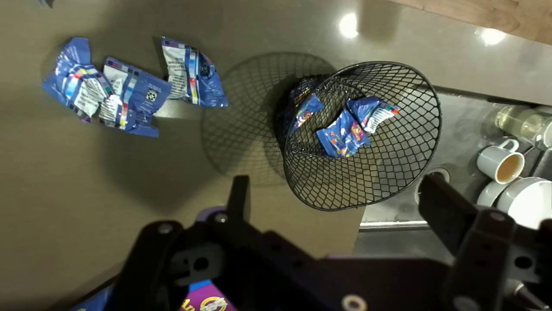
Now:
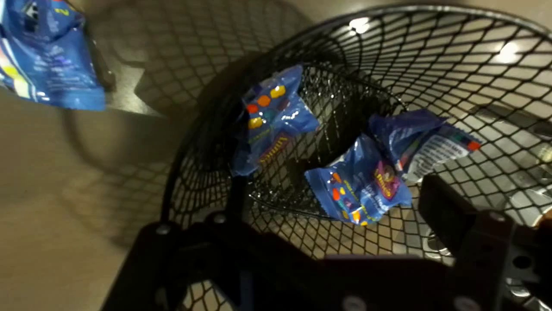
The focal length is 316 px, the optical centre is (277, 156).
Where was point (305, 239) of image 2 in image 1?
[325, 176]
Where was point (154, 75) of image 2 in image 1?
[248, 90]
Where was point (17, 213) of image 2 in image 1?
[182, 162]
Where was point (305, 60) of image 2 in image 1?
[316, 75]
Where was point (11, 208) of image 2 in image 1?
[180, 160]
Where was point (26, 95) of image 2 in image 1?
[196, 102]
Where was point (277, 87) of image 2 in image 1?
[306, 89]
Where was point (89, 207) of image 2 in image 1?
[213, 158]
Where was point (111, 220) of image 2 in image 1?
[223, 166]
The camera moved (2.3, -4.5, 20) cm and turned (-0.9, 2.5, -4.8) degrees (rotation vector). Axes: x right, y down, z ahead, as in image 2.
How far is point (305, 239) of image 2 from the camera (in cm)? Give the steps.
Same point in image 1: (325, 176)
Lens distortion: small
With the camera's turn undone = (325, 176) rotated by (0.9, -2.5, 4.8) degrees = (309, 174)
Disparity in y = 174 − 239 = -65 px
Pixels from centre = 174 − 156 = 18 px
Depth = (focal length × move down − pixels from centre × move ahead) / disparity = (316 × (-4.5) − 18 × 20) / (-65) = (-1422 − 360) / (-65) = -1782 / (-65) = 27.4 cm
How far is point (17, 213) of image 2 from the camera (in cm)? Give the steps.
Same point in image 1: (182, 162)
Lens distortion: small
With the camera's turn undone = (182, 162) rotated by (0.9, -2.5, 4.8) degrees = (167, 148)
Disparity in x = 167 − 17 = 150 px
Pixels from centre = 167 − 277 = -110 px
Depth = (focal length × move right − pixels from centre × move ahead) / disparity = (316 × 2.3 − (-110) × 20) / 150 = (726.8 − (-2200)) / 150 = 2926.8 / 150 = 19.5 cm
